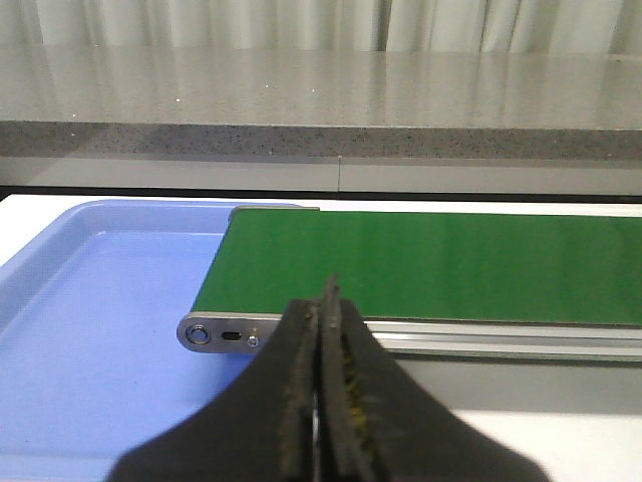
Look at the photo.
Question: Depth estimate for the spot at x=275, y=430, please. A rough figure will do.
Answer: The camera is 0.07 m from the spot at x=275, y=430.

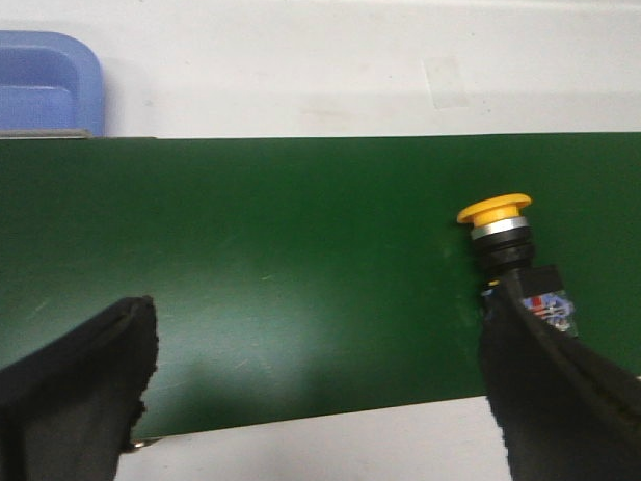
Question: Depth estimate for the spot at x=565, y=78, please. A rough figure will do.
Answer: The camera is 0.43 m from the spot at x=565, y=78.

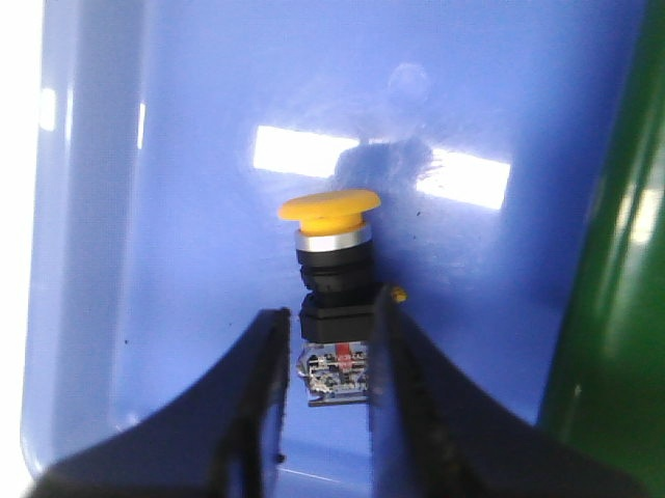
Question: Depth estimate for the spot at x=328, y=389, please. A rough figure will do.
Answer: The camera is 0.19 m from the spot at x=328, y=389.

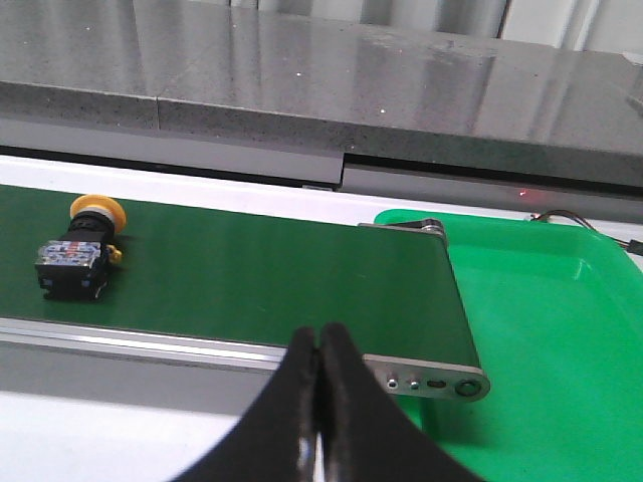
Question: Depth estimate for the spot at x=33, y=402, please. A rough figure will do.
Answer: The camera is 0.33 m from the spot at x=33, y=402.

